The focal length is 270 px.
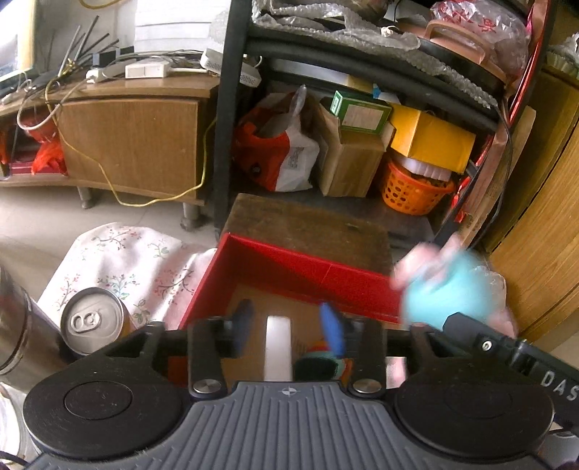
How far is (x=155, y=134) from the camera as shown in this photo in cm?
48.0

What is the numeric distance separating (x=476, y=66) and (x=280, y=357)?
21.14 inches

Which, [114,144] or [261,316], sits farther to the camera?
[114,144]

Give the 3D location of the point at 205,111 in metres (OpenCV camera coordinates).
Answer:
(-0.164, -0.261, 0.469)

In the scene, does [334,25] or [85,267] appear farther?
[334,25]

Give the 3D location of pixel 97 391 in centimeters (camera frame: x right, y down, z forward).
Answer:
(-4.8, 3.7, 4.8)

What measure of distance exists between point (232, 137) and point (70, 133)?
43.3 cm

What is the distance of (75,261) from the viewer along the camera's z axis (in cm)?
27.6

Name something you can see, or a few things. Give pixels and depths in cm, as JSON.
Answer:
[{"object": "red box", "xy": [311, 267], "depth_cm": 28.1}, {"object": "black rack", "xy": [226, 119], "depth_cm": 45.7}]

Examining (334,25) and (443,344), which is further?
(334,25)

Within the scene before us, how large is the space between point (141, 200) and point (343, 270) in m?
0.558

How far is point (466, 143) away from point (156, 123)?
69.0 cm

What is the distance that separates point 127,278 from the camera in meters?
0.282

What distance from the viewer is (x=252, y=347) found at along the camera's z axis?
0.870ft

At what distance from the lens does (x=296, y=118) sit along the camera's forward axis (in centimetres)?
57.6

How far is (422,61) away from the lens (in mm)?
337

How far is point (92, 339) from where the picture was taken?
0.134 meters

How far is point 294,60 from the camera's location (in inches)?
14.96
